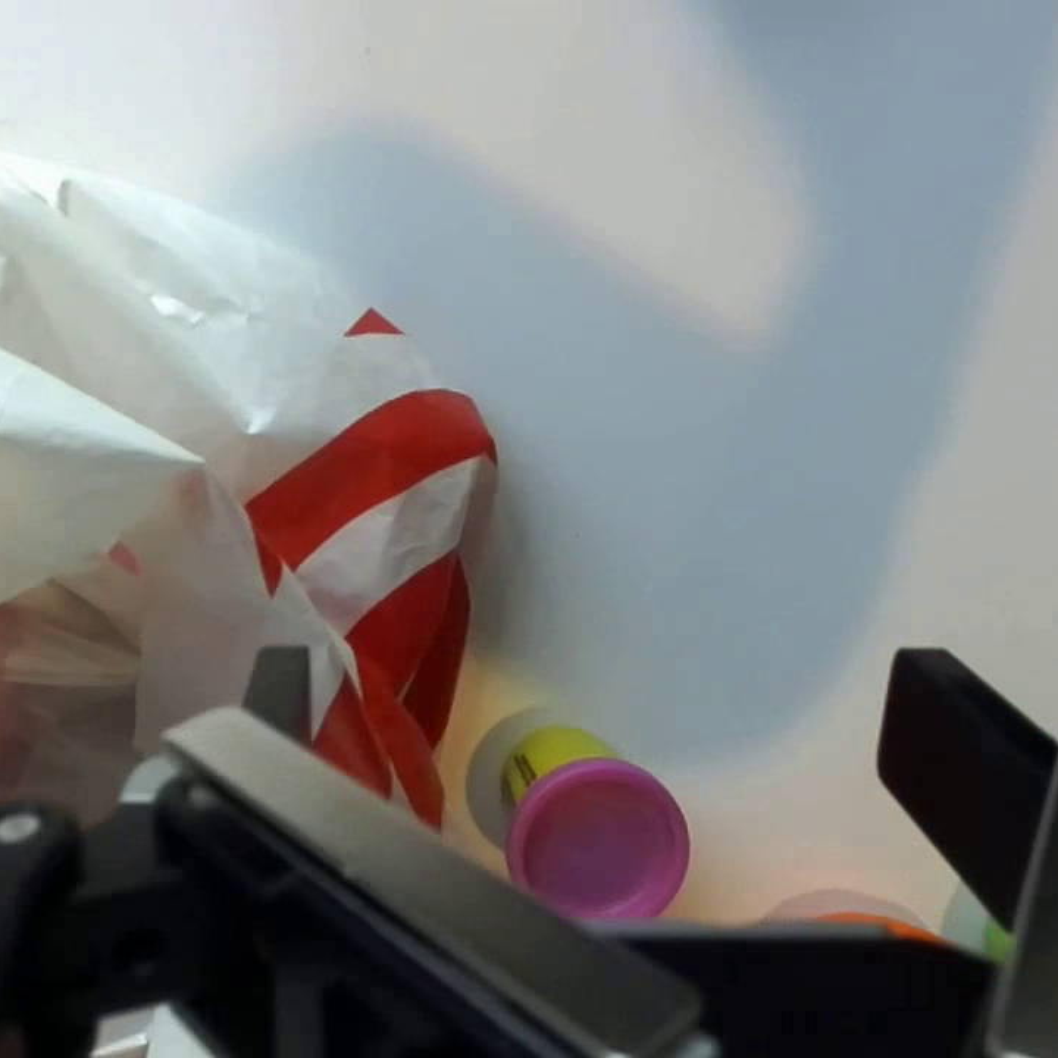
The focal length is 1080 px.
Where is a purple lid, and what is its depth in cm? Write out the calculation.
Position in the image: (600, 825)
Endpoints: (509, 838), (688, 838)
Apparent size = 688 - 509 = 179 px
Actual size ≈ 4.7 cm
Distance = focal length · actual size / apparent size = 1080 · 4.7 / 179 = 28.4 cm
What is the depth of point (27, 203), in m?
0.268
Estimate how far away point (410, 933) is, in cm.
8.4
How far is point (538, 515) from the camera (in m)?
0.342
